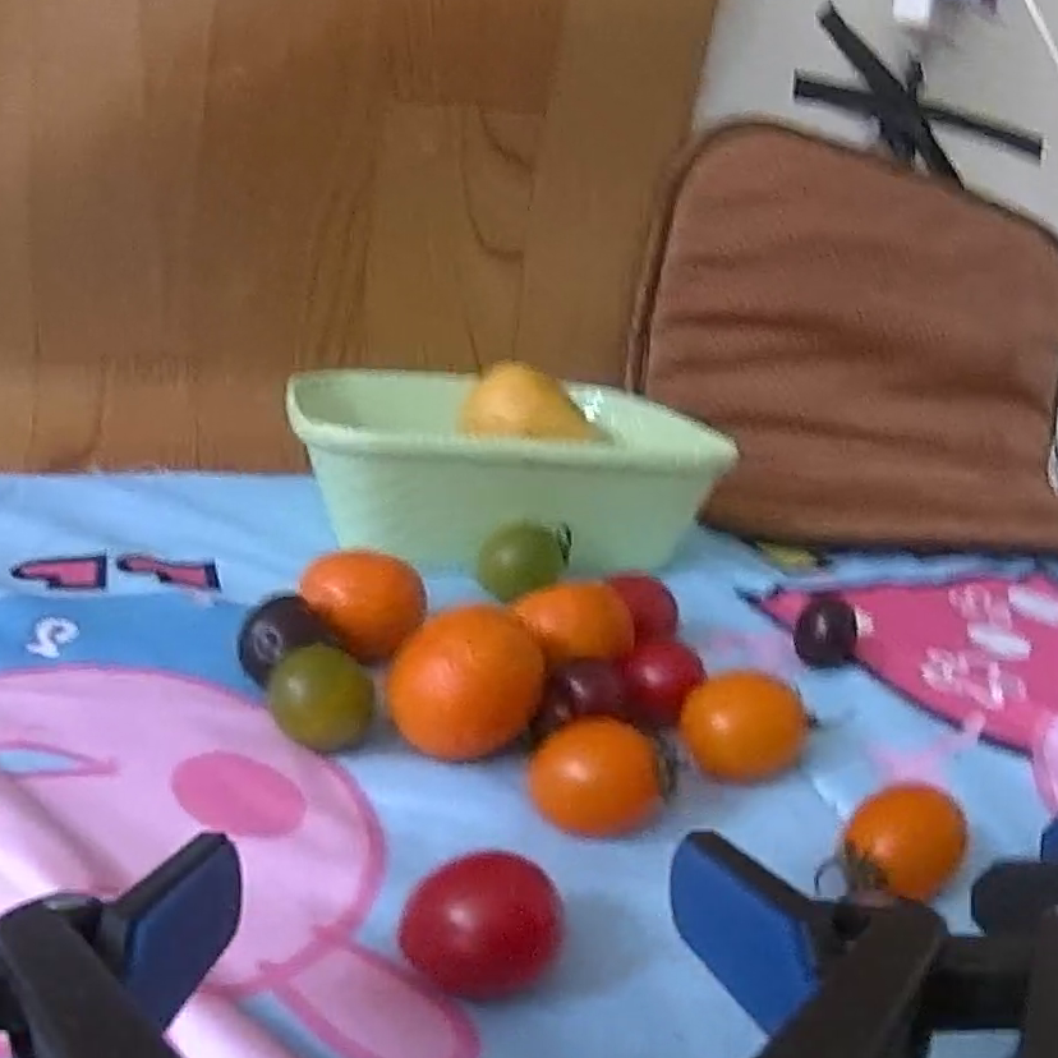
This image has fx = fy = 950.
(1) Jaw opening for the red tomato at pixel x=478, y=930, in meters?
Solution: 0.029 m
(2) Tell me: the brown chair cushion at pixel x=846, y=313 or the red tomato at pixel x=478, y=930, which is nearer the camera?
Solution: The red tomato
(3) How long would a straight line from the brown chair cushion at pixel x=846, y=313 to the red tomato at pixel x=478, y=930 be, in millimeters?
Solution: 507 mm
